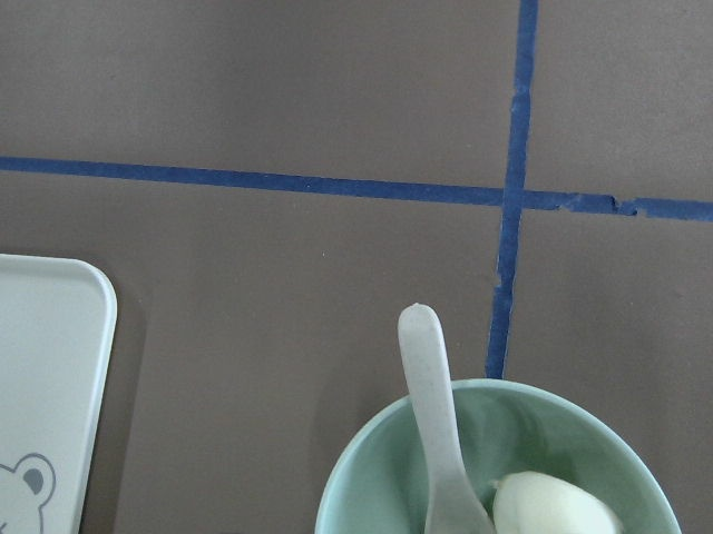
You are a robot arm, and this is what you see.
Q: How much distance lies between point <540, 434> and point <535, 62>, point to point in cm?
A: ~19.4 cm
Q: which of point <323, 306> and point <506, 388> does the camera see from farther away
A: Point <323, 306> is the farther one.
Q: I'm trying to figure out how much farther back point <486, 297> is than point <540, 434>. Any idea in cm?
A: Point <486, 297> sits 4.0 cm further back.
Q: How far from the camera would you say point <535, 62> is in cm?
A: Maybe 28.1 cm.
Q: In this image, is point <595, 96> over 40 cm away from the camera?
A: no
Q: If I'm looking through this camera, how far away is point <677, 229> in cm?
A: 24.9 cm or so.
